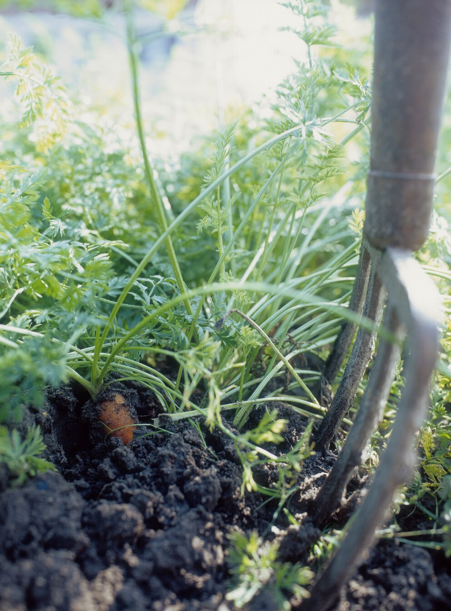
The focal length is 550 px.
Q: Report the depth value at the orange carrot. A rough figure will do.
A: Roughly 47 cm.
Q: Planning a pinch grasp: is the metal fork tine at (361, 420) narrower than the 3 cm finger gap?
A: Yep.
